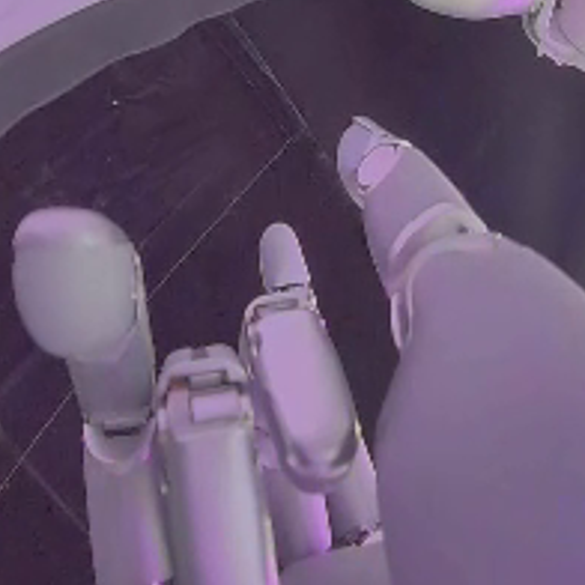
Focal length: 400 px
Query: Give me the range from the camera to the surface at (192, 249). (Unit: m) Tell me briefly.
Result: Depth: 0.840m.
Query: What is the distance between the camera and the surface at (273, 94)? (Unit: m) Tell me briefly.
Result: It's 1.023m away.
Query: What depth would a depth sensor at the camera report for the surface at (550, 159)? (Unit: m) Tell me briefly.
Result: Somewhere near 0.922m.
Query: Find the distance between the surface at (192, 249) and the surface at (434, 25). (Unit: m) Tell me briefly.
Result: Around 0.726m, point to point.
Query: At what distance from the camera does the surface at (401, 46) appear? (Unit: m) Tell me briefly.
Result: The depth is 0.935m.
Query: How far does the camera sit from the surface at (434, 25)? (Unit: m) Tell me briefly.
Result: It's 0.890m away.
